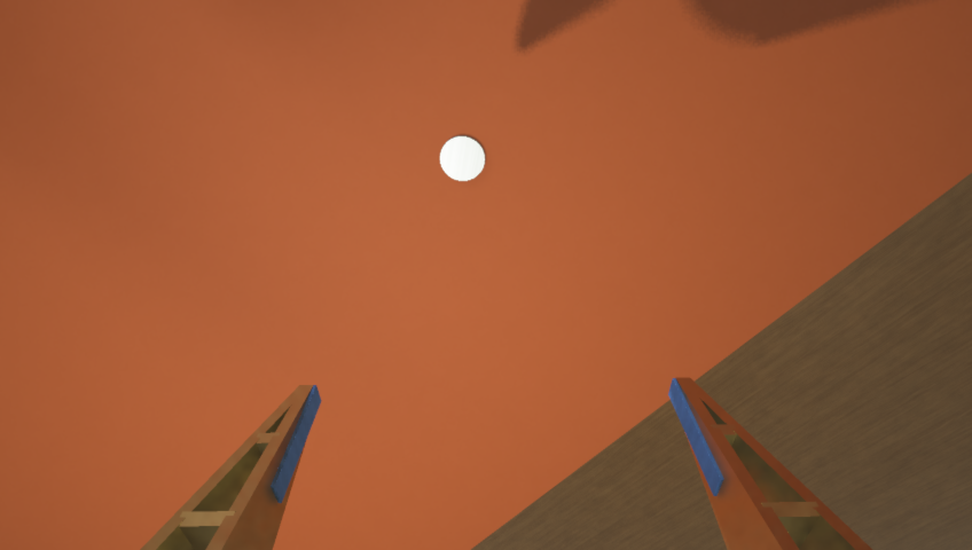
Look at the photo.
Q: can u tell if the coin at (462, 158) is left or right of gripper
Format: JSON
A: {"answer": "left"}
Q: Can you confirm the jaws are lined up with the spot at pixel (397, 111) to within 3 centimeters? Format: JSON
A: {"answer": false}
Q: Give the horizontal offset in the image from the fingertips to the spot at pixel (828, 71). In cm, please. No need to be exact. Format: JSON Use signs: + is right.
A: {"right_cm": 16}
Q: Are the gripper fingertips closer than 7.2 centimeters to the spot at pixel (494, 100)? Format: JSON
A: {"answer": false}
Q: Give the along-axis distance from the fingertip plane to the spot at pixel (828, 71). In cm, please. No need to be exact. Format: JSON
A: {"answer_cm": 16}
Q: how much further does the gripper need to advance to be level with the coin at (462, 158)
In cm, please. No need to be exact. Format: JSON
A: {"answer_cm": 15}
